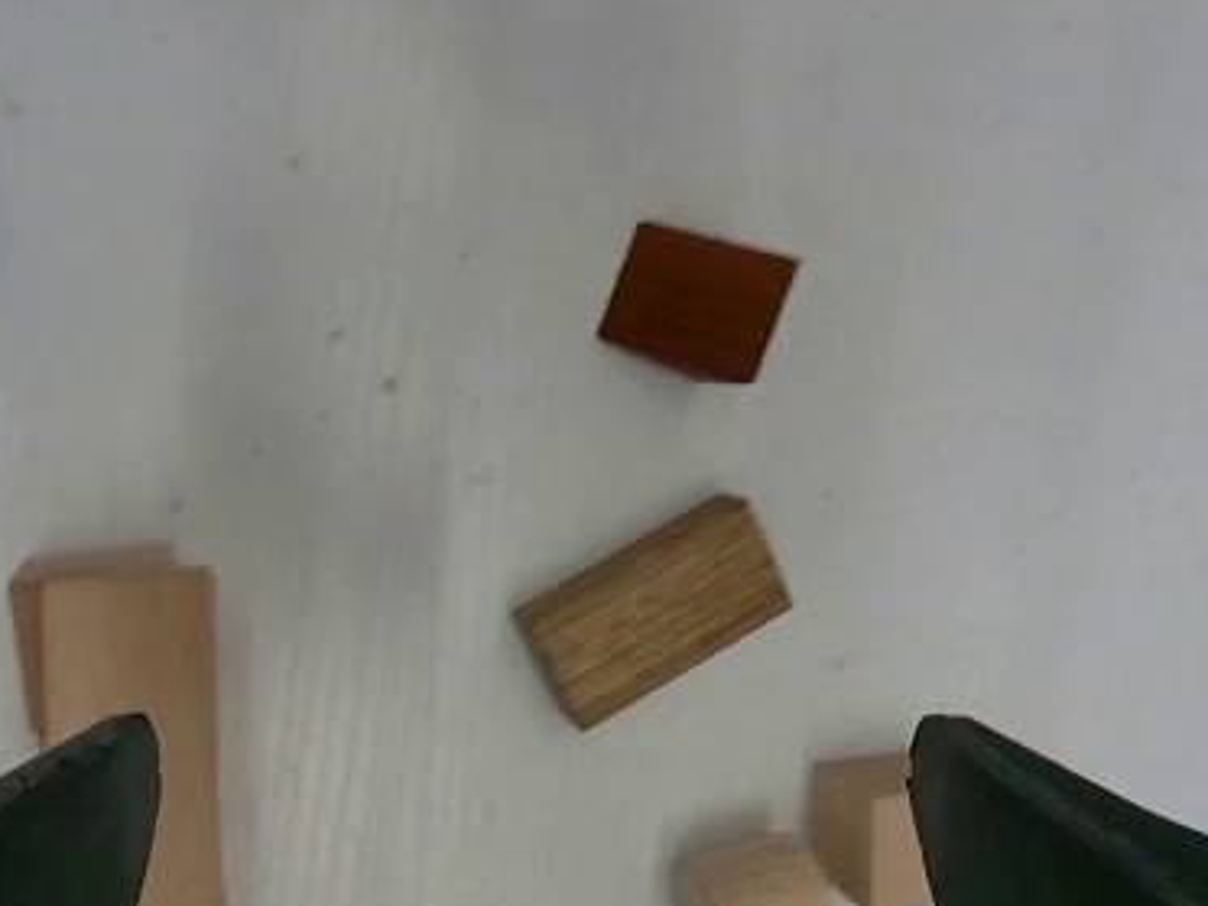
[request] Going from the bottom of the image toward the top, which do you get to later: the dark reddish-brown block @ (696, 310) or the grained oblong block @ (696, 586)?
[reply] The dark reddish-brown block.
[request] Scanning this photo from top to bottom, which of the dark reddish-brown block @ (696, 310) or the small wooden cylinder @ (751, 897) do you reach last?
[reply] The small wooden cylinder.
